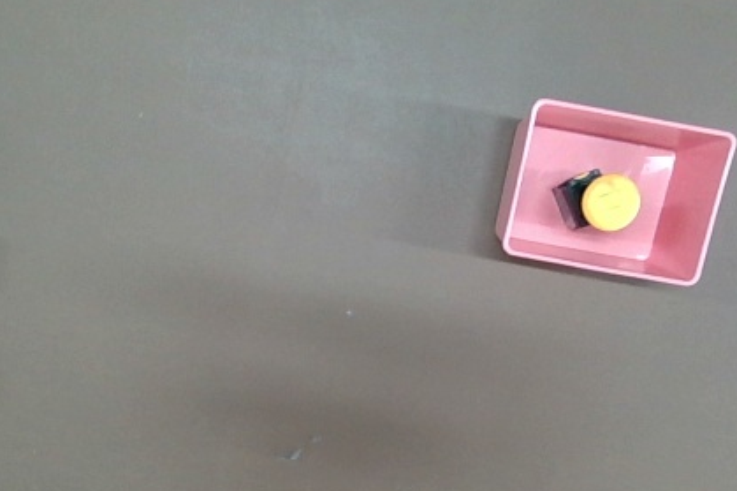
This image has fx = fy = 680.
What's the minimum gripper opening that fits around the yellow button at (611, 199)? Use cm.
around 4.0 cm
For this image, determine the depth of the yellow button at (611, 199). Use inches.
around 18.4 in
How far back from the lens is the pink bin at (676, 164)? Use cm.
around 53.3 cm
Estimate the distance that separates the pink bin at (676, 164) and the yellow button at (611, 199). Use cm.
around 11.1 cm
